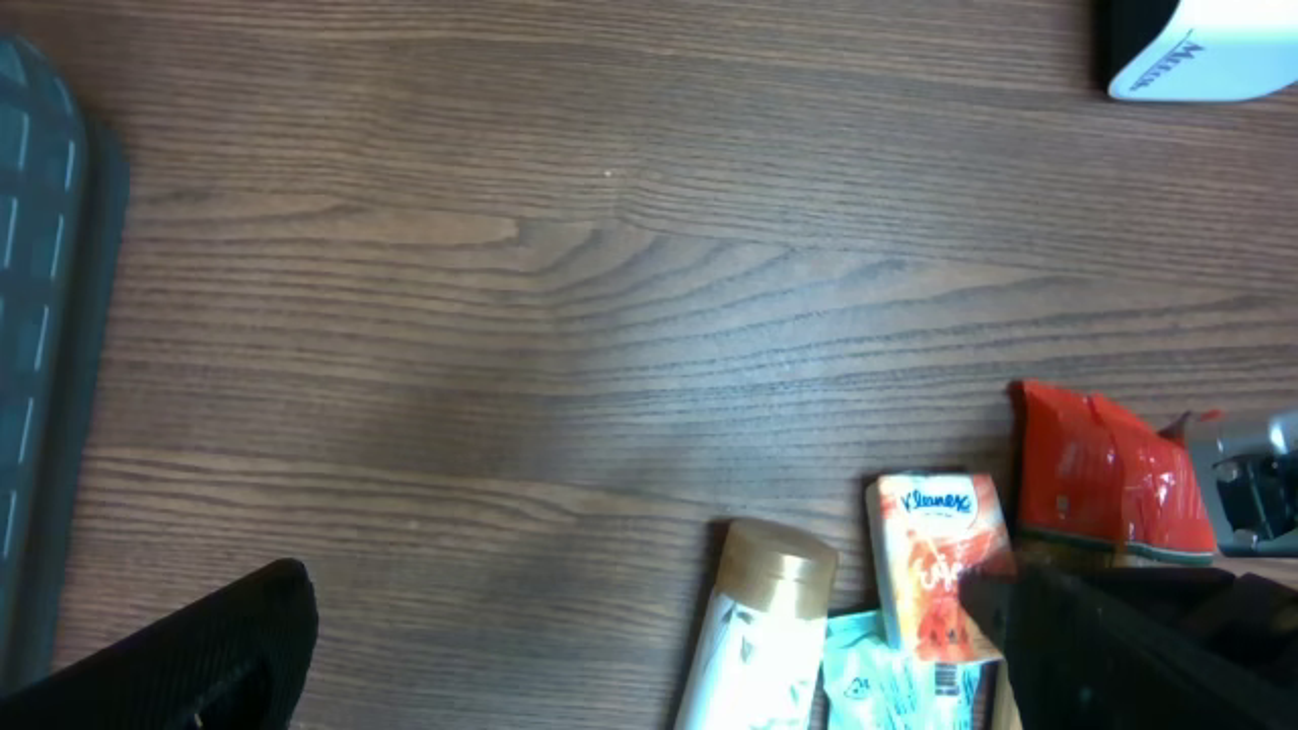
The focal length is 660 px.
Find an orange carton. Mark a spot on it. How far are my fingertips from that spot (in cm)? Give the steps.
Where the fingertips would meet: at (644, 599), depth ≈ 9.5 cm
Orange carton: at (940, 534), depth ≈ 27.9 cm
Ahead = object depth - fingertip depth = 27.9 - 9.5 = 18.4 cm
Right of the fingertips ≈ 12.4 cm
Down from the fingertips ≈ 3.8 cm
Distance = sqrt(ahead^2 + right^2 + down^2) = sqrt(18.4^2 + 12.4^2 + 3.8^2) = 22.5 cm
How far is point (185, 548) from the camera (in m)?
0.298
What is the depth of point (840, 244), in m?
0.317
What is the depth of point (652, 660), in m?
0.303
